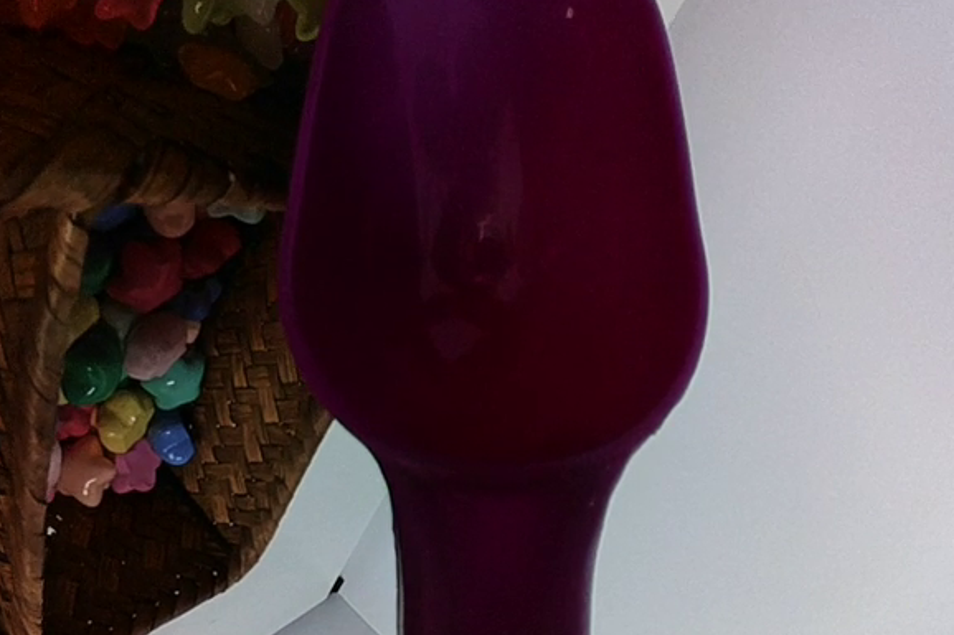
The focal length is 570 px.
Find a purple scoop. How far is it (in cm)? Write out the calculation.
Pixel: (495, 271)
Endpoints: (312, 387), (684, 387)
Size in the image = 684 − 312 = 372 px
Real size ≈ 4.7 cm
Distance from the camera = focal length × real size ÷ size in the image = 570 × 4.7 ÷ 372 = 7.2 cm
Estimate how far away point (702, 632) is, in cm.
44.4
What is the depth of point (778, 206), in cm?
34.5
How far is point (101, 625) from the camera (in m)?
0.130
